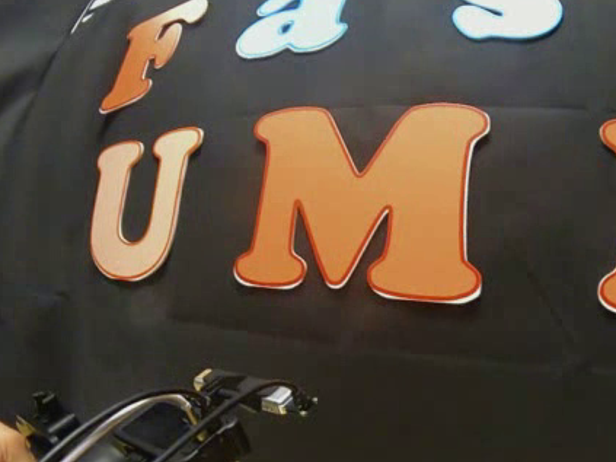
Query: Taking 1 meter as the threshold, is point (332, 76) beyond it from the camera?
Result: No.
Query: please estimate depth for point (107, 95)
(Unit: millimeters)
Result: Approximately 1011 millimeters.
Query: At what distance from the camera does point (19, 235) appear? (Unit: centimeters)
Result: Approximately 99.0 centimeters.
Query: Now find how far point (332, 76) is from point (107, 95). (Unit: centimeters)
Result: Approximately 61.2 centimeters.
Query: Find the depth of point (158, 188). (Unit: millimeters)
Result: Approximately 827 millimeters.
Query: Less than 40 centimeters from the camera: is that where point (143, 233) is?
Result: No.
